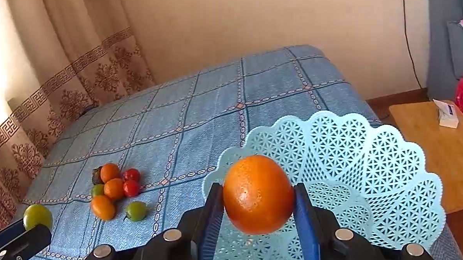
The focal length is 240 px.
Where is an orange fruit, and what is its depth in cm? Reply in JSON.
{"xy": [257, 190], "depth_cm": 10.8}
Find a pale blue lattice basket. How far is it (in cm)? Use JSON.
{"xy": [359, 171], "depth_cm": 24.9}
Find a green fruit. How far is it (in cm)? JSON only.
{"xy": [134, 209], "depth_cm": 28.1}
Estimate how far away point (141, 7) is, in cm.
105.4
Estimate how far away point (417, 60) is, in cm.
122.7
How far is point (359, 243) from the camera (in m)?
0.072
